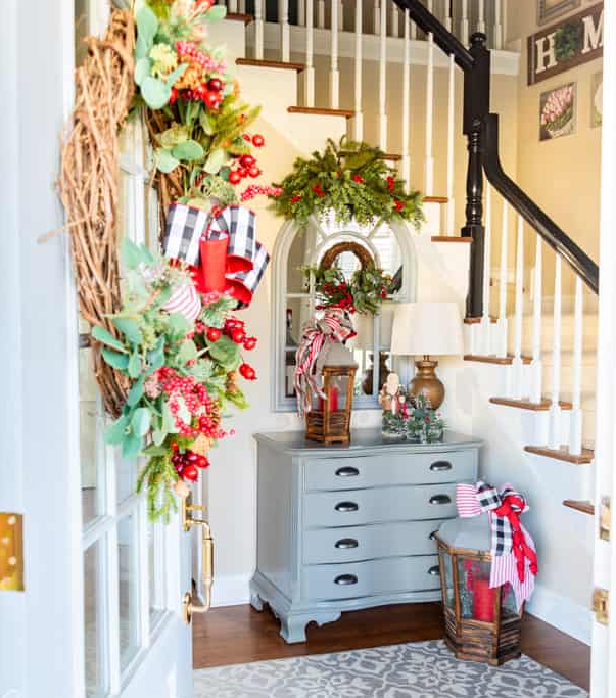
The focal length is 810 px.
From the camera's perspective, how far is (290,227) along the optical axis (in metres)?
4.00

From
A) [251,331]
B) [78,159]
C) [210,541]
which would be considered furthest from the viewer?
[251,331]

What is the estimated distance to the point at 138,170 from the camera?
147cm

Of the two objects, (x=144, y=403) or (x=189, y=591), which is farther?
(x=189, y=591)

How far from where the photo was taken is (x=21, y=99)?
1.12m

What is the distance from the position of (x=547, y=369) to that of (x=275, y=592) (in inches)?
64.2

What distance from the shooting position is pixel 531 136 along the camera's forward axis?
5.25m

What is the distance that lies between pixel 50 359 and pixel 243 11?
11.6 ft

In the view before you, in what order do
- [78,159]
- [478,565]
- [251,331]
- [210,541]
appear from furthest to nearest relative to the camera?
[251,331] > [478,565] > [210,541] > [78,159]

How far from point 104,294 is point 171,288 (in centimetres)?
10

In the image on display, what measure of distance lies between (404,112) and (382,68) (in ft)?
0.77

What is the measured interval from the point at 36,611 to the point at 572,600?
2.90 metres

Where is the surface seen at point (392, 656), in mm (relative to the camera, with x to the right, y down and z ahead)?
(351, 1274, 3346)

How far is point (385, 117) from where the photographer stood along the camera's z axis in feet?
13.1

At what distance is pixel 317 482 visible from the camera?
3.58m

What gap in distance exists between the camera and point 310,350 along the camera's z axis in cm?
384

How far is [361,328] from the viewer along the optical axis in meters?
4.21

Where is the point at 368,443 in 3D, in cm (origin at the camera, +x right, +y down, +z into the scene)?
(28, 44, 379)

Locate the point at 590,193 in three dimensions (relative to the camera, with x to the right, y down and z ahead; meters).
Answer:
(1.68, -0.92, 4.78)

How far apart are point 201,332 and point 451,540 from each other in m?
2.26

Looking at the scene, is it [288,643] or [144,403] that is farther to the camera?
[288,643]

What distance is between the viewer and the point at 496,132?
4.01m

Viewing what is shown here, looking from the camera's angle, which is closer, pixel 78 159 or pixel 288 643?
pixel 78 159
